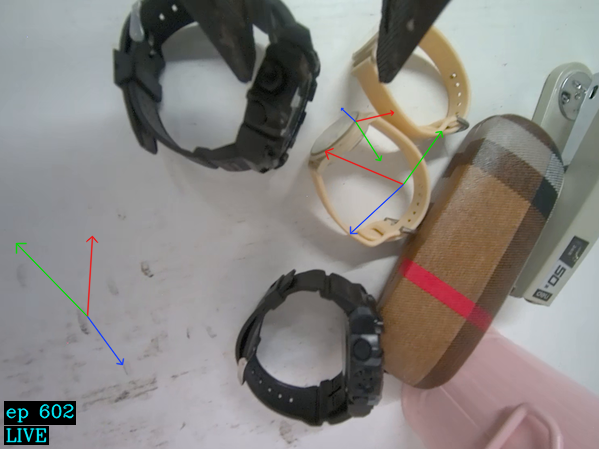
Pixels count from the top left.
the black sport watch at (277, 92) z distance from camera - 103 millimeters
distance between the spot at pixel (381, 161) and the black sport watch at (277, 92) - 84 millimeters
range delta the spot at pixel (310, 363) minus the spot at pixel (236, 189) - 24 millimeters
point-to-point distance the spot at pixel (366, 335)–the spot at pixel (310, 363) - 65 millimeters
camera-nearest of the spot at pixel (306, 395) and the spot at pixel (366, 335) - The spot at pixel (366, 335)
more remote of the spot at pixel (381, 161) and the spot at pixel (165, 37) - The spot at pixel (381, 161)
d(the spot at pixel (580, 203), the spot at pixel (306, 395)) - 184 millimeters
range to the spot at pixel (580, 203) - 138 millimeters
